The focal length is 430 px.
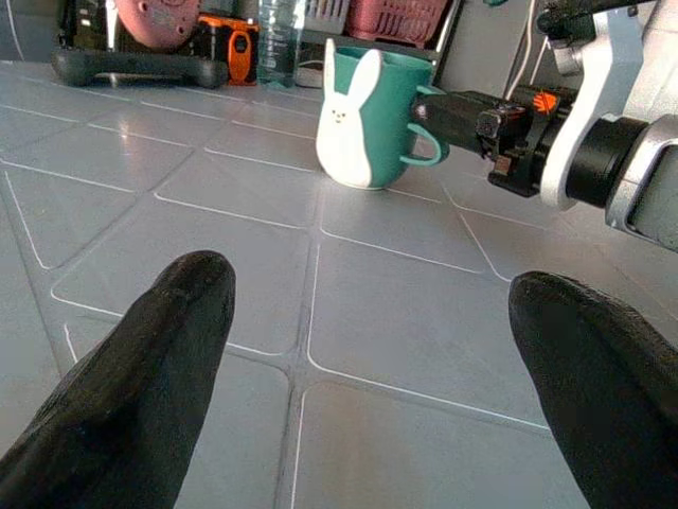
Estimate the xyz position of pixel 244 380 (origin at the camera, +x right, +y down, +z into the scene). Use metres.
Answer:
(-0.034, 0.044, 0.151)

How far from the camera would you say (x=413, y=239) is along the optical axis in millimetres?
278

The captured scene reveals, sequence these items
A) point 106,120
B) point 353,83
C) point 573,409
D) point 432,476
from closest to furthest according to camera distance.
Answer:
1. point 573,409
2. point 432,476
3. point 353,83
4. point 106,120

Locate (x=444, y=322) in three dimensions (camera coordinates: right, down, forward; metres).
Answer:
(0.049, 0.032, 0.204)

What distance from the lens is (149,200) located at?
25.8 centimetres

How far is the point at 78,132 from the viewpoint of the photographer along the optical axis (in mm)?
341

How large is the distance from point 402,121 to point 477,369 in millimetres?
185

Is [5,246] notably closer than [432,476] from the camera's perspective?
No

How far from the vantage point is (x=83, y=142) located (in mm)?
322

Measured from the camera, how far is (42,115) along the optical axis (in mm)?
362

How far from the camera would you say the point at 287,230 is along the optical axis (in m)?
0.256

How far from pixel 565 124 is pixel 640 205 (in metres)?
0.054

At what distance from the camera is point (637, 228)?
211 mm

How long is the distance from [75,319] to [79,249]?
54 mm

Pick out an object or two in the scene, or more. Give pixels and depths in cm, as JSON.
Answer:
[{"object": "mug", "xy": [364, 112], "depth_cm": 29.6}]

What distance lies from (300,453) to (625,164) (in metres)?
0.197

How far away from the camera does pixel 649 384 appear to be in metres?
0.062

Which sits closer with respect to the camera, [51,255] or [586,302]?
[586,302]
